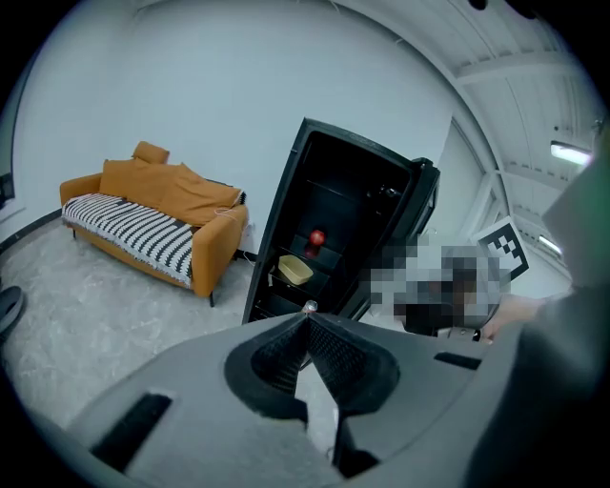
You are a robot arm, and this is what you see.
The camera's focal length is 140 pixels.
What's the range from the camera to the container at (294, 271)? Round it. 0.66m.
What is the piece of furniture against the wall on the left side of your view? An orange sofa
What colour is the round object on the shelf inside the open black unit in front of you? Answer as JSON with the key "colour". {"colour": "red"}
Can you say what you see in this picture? A grey gripper points toward an open black fridge-like unit with a few items inside, in a white-walled room with an orange sofa to the left and a person partly visible on the right.
